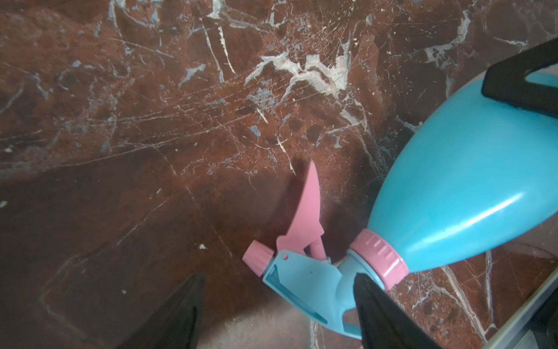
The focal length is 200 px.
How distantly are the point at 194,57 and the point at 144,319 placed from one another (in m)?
0.150

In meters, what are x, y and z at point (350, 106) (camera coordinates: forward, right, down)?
(0.159, 0.059, -0.051)

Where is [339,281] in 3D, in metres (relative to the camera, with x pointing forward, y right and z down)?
(0.109, 0.034, 0.057)

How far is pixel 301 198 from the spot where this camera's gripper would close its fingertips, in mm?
49

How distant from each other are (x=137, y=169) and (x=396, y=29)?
236 millimetres

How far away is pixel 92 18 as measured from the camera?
11.5cm

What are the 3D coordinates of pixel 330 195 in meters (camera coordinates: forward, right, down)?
(0.146, 0.039, 0.016)

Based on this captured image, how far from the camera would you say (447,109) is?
126mm

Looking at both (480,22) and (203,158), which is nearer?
(203,158)

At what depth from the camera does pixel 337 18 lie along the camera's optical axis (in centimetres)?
16.3

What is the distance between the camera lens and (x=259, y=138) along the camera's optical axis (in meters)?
0.136

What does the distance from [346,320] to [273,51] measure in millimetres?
190

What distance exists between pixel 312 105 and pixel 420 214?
9.7 centimetres

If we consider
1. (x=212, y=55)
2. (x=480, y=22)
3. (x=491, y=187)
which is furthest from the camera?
(x=480, y=22)

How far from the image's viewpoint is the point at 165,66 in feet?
0.406

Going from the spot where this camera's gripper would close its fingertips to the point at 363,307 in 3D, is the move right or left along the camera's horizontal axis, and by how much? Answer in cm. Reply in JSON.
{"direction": "right", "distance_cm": 3.7}

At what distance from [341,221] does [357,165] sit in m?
0.043

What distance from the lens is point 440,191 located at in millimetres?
108

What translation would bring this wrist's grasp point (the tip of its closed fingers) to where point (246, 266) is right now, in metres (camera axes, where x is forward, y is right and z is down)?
(0.030, -0.021, 0.005)

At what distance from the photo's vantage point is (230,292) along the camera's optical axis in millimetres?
122

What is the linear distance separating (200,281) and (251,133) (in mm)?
87

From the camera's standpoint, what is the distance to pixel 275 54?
145 millimetres

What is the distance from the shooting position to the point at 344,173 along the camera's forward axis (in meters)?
0.151

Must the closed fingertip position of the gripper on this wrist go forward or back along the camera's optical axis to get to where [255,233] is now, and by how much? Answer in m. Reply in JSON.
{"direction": "forward", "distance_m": 0.034}

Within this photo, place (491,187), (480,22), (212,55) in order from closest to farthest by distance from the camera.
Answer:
(491,187), (212,55), (480,22)

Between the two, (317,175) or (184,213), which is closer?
(184,213)

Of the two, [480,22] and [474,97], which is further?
[480,22]
